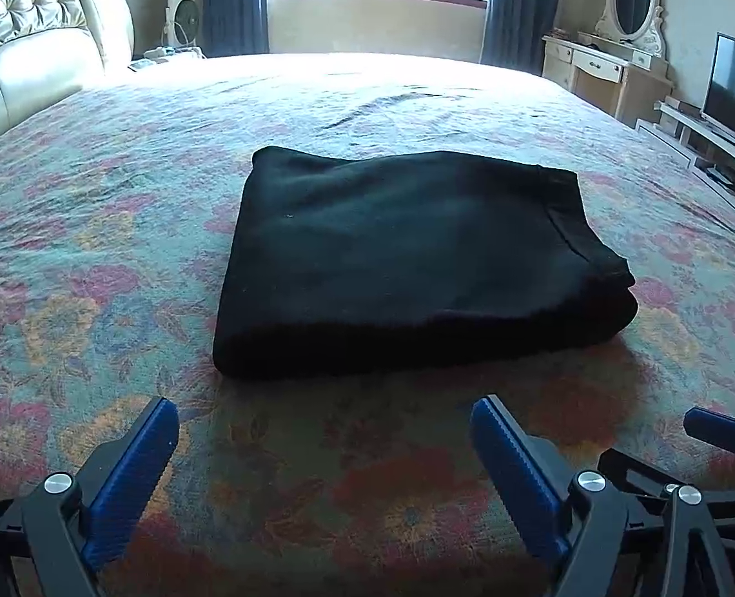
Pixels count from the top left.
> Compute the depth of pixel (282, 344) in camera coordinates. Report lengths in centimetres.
about 20.9 cm
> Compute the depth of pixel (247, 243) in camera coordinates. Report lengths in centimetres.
about 26.3 cm
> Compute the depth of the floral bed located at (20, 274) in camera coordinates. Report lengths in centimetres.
about 28.0 cm
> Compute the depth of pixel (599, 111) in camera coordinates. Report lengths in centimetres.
about 111.3 cm
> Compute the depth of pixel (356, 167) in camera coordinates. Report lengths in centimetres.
about 34.3 cm
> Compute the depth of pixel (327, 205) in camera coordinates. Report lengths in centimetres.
about 30.2 cm
